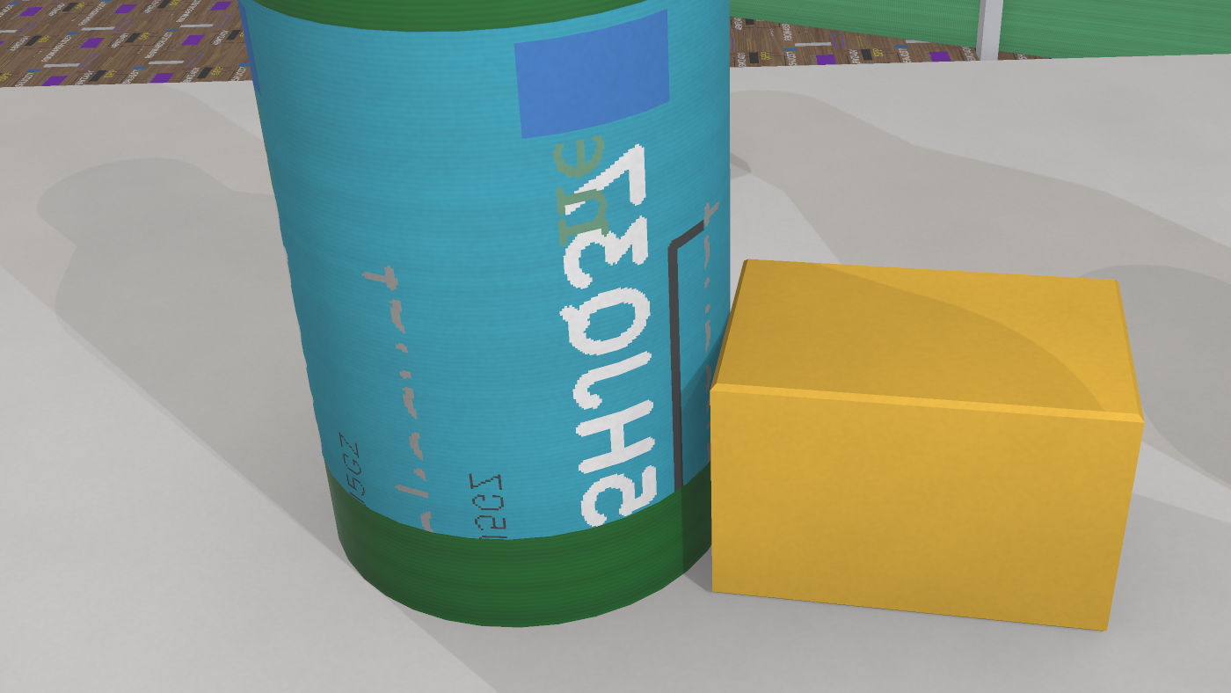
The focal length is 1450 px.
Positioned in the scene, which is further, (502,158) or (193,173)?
(193,173)

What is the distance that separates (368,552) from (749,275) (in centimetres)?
6.4

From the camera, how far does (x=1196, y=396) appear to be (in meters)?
0.229

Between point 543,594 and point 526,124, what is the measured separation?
0.066 m

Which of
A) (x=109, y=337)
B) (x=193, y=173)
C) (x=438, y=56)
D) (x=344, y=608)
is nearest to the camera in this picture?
(x=438, y=56)

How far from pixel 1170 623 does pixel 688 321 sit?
0.074 meters

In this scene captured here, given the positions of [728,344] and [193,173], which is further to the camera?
[193,173]

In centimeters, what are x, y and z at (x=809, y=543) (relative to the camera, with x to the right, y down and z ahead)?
(2.5, 2.5, 18.7)

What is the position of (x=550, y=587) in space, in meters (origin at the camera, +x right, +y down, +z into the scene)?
(-0.008, 0.031, 0.188)

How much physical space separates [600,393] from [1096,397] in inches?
2.32

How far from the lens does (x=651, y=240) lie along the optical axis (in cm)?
16.8

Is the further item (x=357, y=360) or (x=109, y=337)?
(x=109, y=337)

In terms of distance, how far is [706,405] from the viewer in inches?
7.46

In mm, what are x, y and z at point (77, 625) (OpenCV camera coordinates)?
(-72, 38, 195)

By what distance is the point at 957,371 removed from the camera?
177 mm

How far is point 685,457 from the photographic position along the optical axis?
0.189m

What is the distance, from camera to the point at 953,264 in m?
0.269

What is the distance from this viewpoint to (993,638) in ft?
0.608

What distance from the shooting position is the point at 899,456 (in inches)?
6.96

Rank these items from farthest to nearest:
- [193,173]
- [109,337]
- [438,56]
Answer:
[193,173] → [109,337] → [438,56]

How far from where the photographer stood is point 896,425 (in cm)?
17.4

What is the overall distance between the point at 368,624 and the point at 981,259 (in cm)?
13.8

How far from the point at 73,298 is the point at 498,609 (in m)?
0.128
